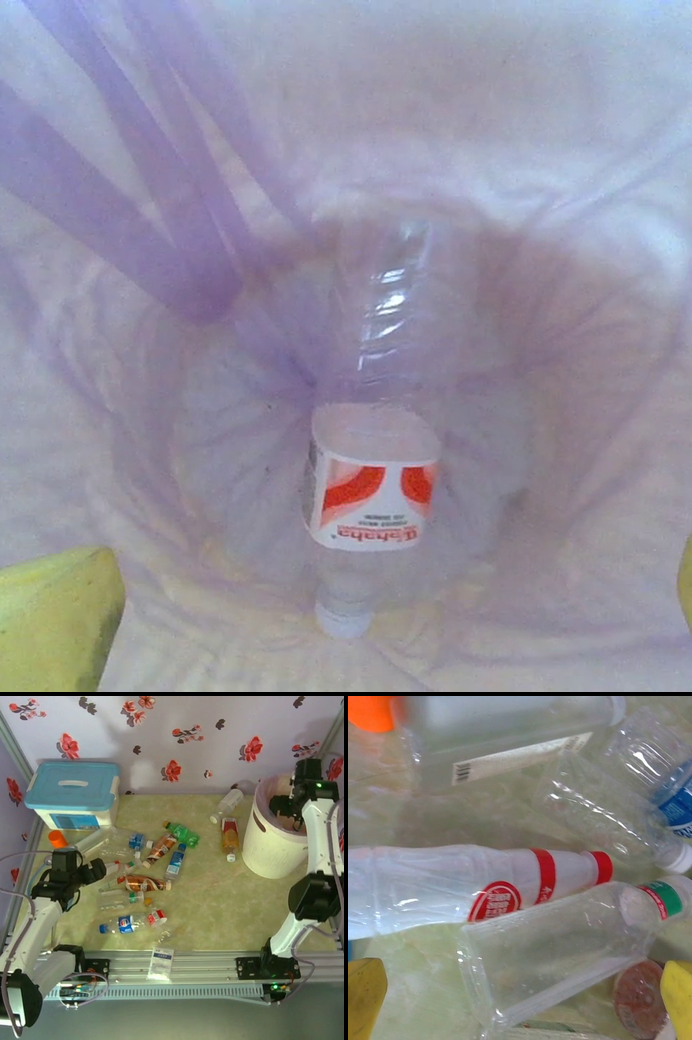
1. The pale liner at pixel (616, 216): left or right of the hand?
Right
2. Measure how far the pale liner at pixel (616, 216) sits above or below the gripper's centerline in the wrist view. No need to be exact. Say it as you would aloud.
Three centimetres up
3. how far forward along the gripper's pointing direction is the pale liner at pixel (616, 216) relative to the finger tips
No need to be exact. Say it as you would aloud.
Twelve centimetres
